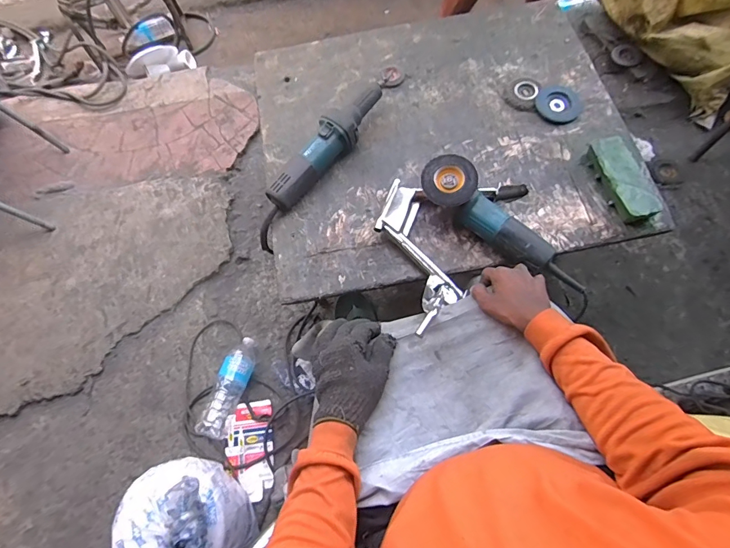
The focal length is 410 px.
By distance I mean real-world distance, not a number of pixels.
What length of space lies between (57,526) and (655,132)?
200.9 centimetres

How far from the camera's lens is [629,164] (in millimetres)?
802

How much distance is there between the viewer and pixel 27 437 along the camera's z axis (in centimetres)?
108.2

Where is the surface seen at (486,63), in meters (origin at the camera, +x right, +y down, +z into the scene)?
(0.283, -0.492, 0.957)

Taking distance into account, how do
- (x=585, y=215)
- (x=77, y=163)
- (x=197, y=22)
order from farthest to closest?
(x=197, y=22) > (x=77, y=163) > (x=585, y=215)

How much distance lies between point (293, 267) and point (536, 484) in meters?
0.541

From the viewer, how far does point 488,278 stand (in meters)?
0.654

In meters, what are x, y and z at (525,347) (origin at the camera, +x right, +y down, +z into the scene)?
(0.233, 0.106, 0.594)

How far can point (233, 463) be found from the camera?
103.6 centimetres

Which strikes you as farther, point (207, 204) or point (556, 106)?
point (207, 204)

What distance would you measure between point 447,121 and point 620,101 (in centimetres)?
82.0

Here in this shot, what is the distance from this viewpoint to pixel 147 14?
65.78 inches

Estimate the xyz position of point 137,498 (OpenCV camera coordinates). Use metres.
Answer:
(-0.465, 0.457, 0.838)

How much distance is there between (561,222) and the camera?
2.663ft

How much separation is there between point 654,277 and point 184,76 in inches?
66.59

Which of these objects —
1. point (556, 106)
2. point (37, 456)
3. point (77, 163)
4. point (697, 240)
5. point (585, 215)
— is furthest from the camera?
point (77, 163)

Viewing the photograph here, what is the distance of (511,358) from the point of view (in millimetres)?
595

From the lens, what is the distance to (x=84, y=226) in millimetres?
1288

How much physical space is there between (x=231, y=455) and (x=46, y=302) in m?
0.723

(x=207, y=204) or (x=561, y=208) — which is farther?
(x=207, y=204)

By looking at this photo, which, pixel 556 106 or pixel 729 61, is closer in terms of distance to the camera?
pixel 556 106

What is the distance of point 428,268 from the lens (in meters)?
0.759

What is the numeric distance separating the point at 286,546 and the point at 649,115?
5.137 feet
